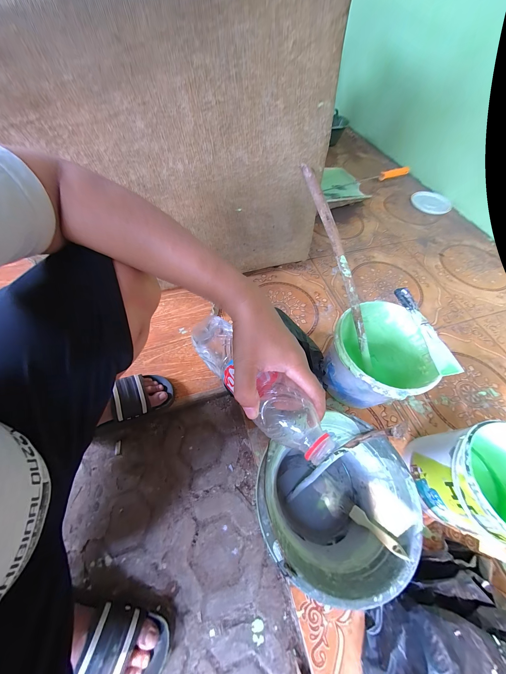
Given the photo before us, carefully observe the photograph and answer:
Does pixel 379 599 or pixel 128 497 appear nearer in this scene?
pixel 379 599

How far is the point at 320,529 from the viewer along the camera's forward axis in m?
0.44

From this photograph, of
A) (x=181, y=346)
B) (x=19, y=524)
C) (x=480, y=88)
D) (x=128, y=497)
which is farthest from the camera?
(x=480, y=88)

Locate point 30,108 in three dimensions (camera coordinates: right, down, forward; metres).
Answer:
(-0.342, -0.351, 0.349)

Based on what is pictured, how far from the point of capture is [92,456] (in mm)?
535

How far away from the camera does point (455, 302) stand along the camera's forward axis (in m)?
0.77

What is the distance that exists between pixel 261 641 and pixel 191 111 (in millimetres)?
915

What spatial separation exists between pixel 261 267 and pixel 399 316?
429 millimetres

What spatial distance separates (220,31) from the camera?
0.32m

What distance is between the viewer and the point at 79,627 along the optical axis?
14.44 inches

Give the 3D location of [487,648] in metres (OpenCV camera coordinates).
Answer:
(0.292, 0.389, 0.283)

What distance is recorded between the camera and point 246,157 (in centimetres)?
45.7

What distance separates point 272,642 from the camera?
397 mm

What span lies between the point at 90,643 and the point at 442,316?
1091mm

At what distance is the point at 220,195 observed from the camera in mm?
514

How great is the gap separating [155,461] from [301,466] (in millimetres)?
339

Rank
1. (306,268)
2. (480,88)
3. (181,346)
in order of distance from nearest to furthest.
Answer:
(181,346), (306,268), (480,88)

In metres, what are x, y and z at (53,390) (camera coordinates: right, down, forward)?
(-0.264, 0.071, 0.301)

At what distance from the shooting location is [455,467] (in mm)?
378

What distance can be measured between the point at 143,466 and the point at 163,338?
1.085ft

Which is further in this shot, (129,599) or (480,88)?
(480,88)

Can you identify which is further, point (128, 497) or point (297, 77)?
point (128, 497)

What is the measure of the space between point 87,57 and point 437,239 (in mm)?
1176
